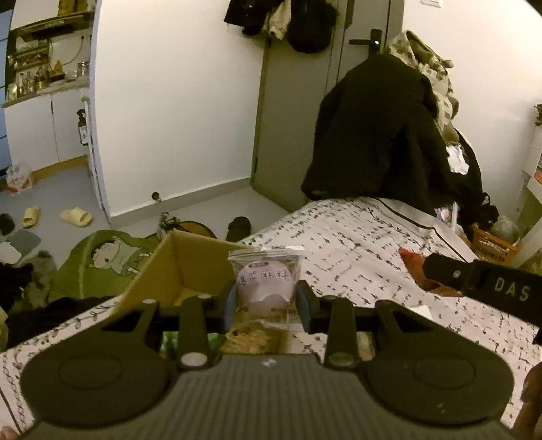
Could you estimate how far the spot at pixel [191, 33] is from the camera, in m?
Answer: 0.893 m.
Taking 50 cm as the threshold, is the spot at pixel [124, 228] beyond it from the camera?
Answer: Yes.
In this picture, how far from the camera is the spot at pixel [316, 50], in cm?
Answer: 96.0 cm.
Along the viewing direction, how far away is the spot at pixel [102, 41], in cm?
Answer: 64.7 cm.
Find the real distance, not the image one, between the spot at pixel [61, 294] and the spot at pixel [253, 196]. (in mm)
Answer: 1196 mm.
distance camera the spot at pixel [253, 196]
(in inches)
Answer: 61.2 in.
